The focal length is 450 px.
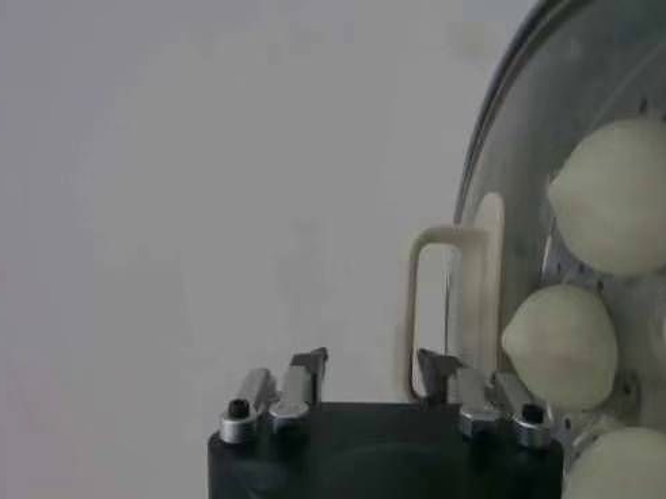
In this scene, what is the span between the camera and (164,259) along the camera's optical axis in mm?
536

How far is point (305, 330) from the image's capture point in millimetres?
528

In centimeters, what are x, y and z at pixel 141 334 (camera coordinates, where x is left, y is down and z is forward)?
(22.1, 9.8, 52.6)

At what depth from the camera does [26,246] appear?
1.745 ft

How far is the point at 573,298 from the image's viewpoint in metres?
0.241

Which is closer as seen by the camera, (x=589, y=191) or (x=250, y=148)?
(x=589, y=191)

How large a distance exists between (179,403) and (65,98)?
388 mm

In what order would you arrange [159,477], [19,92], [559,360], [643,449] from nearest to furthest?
[643,449] → [559,360] → [159,477] → [19,92]

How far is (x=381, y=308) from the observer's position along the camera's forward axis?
0.531 meters

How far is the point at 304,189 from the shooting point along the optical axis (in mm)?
548

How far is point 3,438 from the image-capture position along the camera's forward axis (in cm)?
50.9

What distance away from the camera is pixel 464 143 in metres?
0.549

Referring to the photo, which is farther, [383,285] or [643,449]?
[383,285]

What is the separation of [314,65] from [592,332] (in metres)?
0.457

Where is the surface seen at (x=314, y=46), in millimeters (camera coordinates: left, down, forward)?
(23, -254, 561)

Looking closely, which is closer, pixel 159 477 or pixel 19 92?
pixel 159 477

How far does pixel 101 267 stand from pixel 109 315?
56 mm

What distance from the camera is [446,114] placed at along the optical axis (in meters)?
0.552

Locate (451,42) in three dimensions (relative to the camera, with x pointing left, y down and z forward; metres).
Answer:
(-0.151, -0.264, 0.562)

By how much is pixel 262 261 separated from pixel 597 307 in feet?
1.239

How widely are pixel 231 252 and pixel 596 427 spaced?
0.408m

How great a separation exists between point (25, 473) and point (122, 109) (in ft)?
1.407

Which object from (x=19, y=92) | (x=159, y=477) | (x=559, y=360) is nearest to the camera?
(x=559, y=360)
